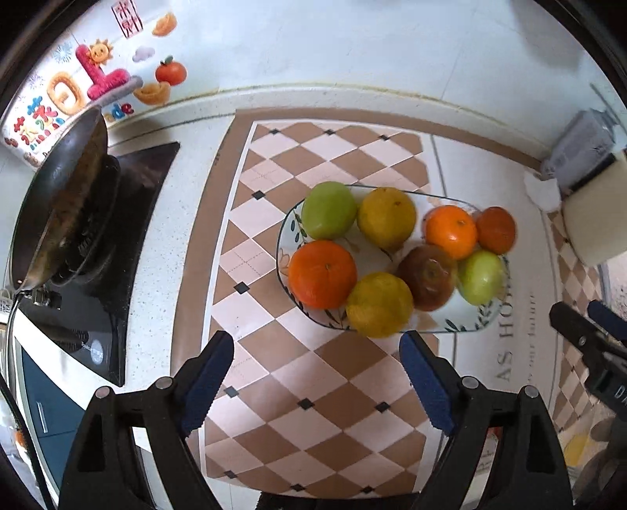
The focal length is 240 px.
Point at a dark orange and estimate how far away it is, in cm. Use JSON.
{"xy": [495, 230], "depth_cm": 19.8}
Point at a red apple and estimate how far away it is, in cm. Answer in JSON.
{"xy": [426, 275], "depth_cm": 19.2}
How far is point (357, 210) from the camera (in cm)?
23.0
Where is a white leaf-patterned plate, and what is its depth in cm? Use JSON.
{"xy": [462, 321], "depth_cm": 22.0}
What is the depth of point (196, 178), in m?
0.303
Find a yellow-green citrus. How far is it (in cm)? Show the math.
Location: (380, 305)
Opposite edges: (365, 336), (395, 275)
Size in pixels = sqrt((395 - 365)^2 + (336 - 275)^2) = 68 px
Physical size ≈ 5.5 cm
Depth = focal length * physical size / size in pixels = 240 * 5.5 / 68 = 19.4 cm
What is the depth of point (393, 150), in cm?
30.4
